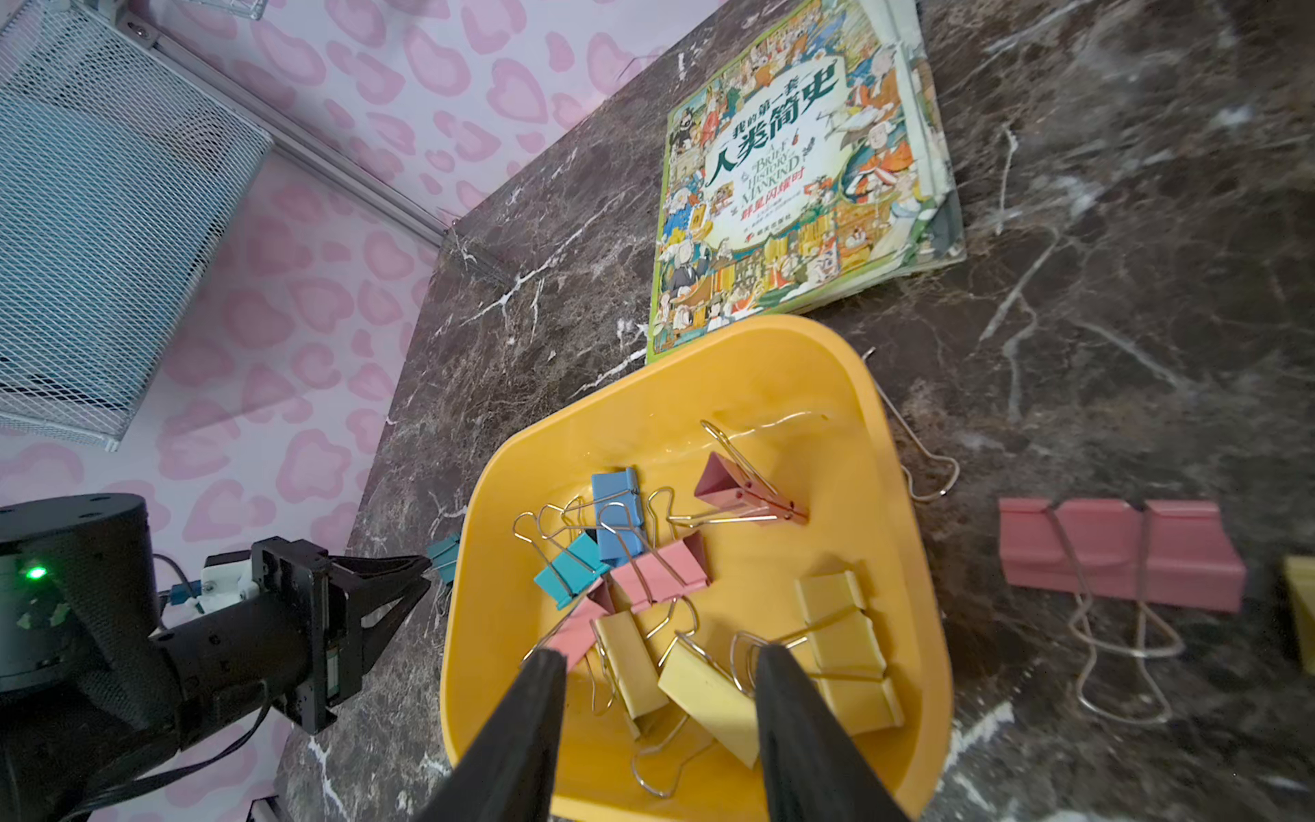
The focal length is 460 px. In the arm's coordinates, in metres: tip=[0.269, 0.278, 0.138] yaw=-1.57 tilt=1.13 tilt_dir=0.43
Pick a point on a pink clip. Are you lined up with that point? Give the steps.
Pink clip: at (682, 555)
Going straight down, the gripper lands at: (851, 680)
Gap right in the image: about -0.073 m
Gap up in the image: about 0.052 m
Image right, in the arm's axes = (cos(yaw), sin(yaw)) = (cos(-1.57), sin(-1.57)) = (0.001, -1.000)
Image up, in the arm's axes = (-sin(yaw), cos(yaw)) = (1.000, 0.001)
Move = gap right * image right + gap up * image up = -0.073 * (0.001, -1.000) + 0.052 * (1.000, 0.001) = (0.052, 0.073) m
New position = tip + move = (0.269, 0.278) + (0.052, 0.073) = (0.321, 0.351) m
Distance to move = sqrt(0.052^2 + 0.073^2) = 0.090 m
Lined up (within 0.02 m)? 0.090 >= 0.02, so no
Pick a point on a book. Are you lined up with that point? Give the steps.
Book: at (810, 201)
Going straight down, the gripper lands at: (851, 680)
Gap right in the image: about 0.021 m, ignoring height (the point only appears left of the landing spot because of the viewpoint)
Gap up in the image: about 0.224 m
Image right, in the arm's axes = (cos(yaw), sin(yaw)) = (cos(-1.57), sin(-1.57)) = (0.001, -1.000)
Image up, in the arm's axes = (-sin(yaw), cos(yaw)) = (1.000, 0.001)
Move = gap right * image right + gap up * image up = 0.021 * (0.001, -1.000) + 0.224 * (1.000, 0.001) = (0.224, -0.021) m
New position = tip + move = (0.269, 0.278) + (0.224, -0.021) = (0.493, 0.257) m
Distance to move = sqrt(0.224^2 + (-0.021)^2) = 0.225 m
Lined up (within 0.02 m)? 0.225 >= 0.02, so no
